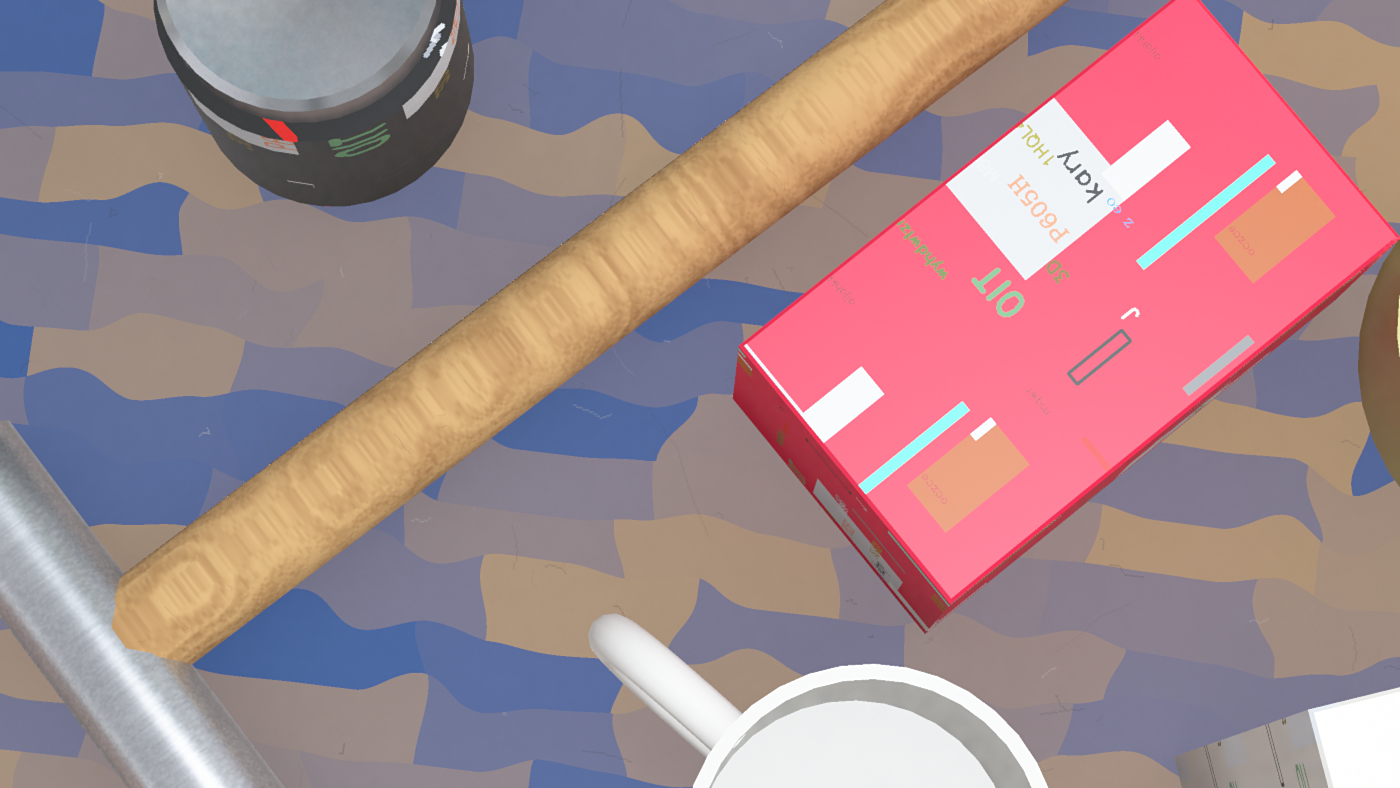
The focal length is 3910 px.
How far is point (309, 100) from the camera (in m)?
0.78
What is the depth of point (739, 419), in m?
0.87
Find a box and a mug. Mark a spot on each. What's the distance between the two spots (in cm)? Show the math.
Box: at (1056, 309), depth ≈ 79.4 cm
Mug: at (823, 724), depth ≈ 85.9 cm
Offset across the image ≈ 10.1 cm
Depth offset = 85.9 - 79.4 = 6.5 cm
Straight-line distance = √(offset across the image² + depth offset²) = √(10.1² + 6.5²) = 12.0 cm
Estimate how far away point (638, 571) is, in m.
0.87
